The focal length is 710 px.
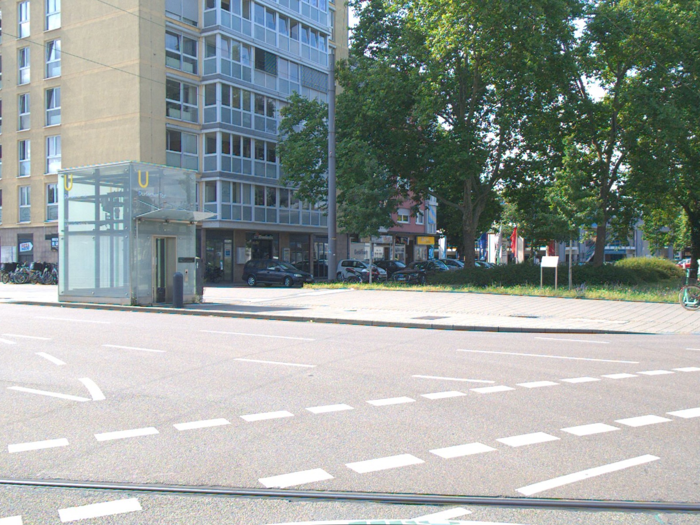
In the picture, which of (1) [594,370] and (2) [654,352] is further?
(2) [654,352]

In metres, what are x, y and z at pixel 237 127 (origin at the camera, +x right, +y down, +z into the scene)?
(-6.85, -7.87, 43.32)

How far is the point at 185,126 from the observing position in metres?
41.7

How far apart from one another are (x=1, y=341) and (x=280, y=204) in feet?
111

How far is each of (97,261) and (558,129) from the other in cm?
2648

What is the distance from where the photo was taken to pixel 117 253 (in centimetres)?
2291

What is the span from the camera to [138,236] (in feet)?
73.4

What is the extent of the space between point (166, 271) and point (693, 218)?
114ft

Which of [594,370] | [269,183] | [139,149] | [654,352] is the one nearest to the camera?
[594,370]

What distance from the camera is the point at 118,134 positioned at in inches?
1575

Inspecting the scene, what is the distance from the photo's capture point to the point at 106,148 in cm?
4057

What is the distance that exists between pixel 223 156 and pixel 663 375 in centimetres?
3619

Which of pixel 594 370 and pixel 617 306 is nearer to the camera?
pixel 594 370

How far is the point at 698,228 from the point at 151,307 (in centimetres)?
3684

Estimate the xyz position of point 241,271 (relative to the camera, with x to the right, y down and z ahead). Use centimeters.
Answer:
(-699, 55, 4557)

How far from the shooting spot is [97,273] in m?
23.4

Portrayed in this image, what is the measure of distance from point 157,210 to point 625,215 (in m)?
32.0

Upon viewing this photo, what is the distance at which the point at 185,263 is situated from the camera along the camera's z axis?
24.2 metres

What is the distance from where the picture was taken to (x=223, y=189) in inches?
1664

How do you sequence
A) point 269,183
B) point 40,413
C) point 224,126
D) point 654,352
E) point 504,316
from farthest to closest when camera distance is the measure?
1. point 269,183
2. point 224,126
3. point 504,316
4. point 654,352
5. point 40,413

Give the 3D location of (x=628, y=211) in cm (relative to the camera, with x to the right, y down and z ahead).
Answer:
(1764, -305, 4436)

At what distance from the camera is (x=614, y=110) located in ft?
137

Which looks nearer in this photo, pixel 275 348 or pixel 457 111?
pixel 275 348
